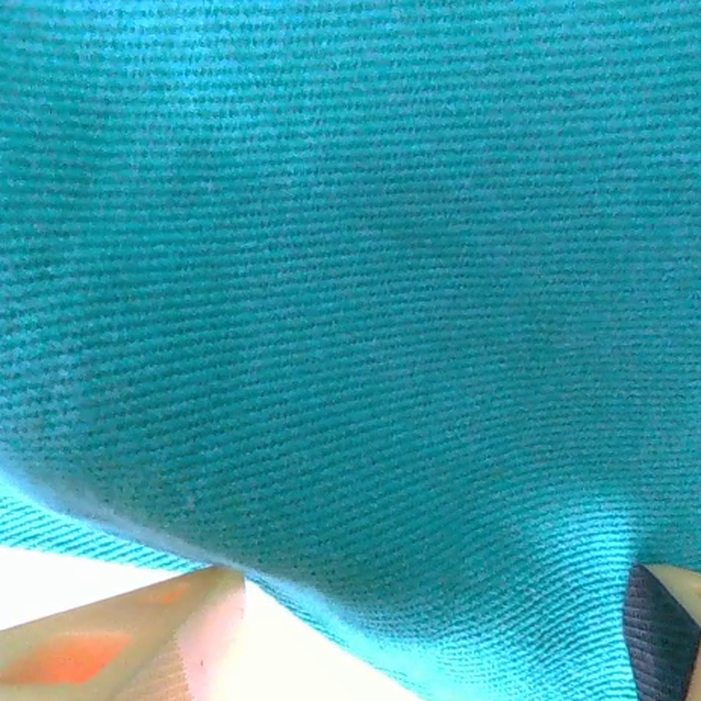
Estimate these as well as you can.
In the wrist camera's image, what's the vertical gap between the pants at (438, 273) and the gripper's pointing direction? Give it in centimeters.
5.0 cm up
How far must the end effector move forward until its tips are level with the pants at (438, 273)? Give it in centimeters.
About 0.7 cm
